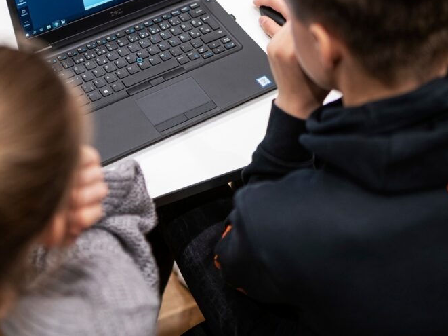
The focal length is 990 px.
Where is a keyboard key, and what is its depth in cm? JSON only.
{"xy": [150, 72], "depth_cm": 159.6}
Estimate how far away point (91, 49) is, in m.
1.62
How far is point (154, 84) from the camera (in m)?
1.59
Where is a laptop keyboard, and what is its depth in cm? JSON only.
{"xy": [142, 55], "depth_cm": 161.8}
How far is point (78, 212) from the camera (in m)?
1.25
